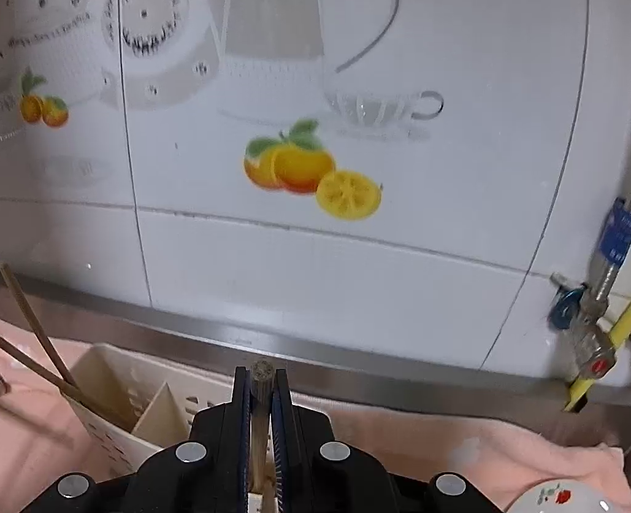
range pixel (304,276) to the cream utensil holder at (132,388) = 17 centimetres
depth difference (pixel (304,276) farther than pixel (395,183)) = 5 centimetres
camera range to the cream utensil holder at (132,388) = 28 centimetres
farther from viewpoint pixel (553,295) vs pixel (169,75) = pixel (553,295)
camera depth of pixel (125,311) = 34 centimetres
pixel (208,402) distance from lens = 27 centimetres
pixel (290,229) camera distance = 29 centimetres
